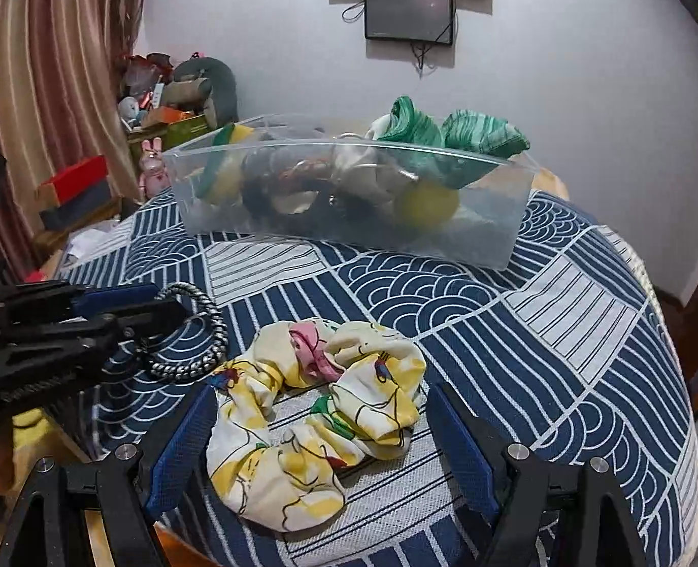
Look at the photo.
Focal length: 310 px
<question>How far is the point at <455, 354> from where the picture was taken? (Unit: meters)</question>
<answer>roughly 0.129 m</answer>
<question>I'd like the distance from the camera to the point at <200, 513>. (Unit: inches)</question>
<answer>roughly 2.9 in</answer>
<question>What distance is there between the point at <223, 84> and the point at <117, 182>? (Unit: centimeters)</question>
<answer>roughly 80.1 cm</answer>
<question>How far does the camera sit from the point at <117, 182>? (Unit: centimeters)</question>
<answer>roughly 134.2 cm</answer>
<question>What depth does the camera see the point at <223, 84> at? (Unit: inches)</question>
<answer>roughly 53.1 in</answer>
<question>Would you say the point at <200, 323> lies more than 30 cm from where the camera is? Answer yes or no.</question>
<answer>no</answer>
